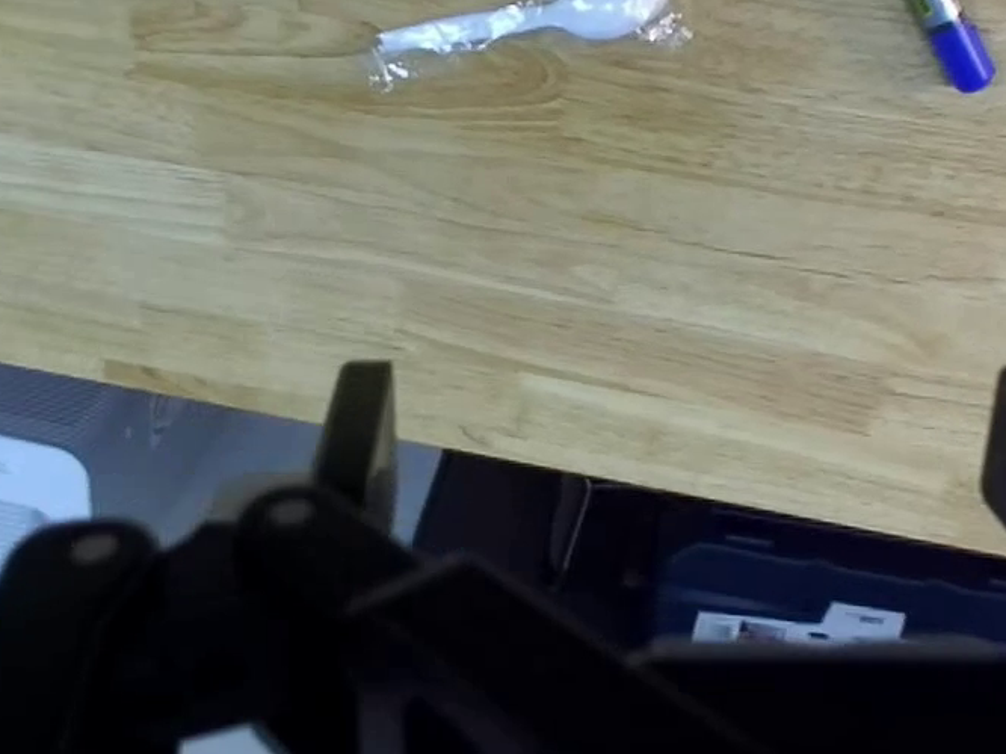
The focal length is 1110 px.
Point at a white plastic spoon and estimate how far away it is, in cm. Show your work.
Location: (609, 6)
Edge pixels: (432, 20), (668, 2)
Apparent span = √((668 - 432)² + (20 - 2)²) = 237 px
Physical span ≈ 11.9 cm
Distance = focal length × physical span / apparent span = 1110 × 11.9 / 237 = 55.7 cm
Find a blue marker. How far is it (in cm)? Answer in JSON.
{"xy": [958, 47], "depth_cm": 51.3}
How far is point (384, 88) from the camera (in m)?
0.592
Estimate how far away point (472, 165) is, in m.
0.606
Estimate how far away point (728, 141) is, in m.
0.572
